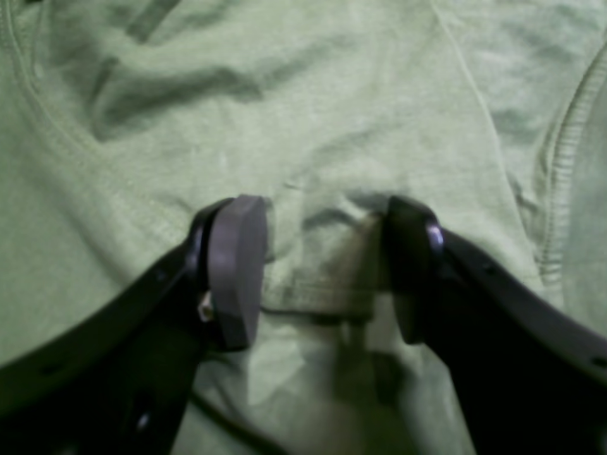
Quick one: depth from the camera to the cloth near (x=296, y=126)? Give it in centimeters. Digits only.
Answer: 11.9
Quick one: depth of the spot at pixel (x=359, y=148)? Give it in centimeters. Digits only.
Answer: 11.8
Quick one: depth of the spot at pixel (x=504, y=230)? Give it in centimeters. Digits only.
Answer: 11.7
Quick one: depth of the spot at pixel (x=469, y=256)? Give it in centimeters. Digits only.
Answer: 7.8
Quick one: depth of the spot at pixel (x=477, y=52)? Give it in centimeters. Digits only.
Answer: 12.4
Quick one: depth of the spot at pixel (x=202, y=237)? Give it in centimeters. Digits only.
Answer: 8.5
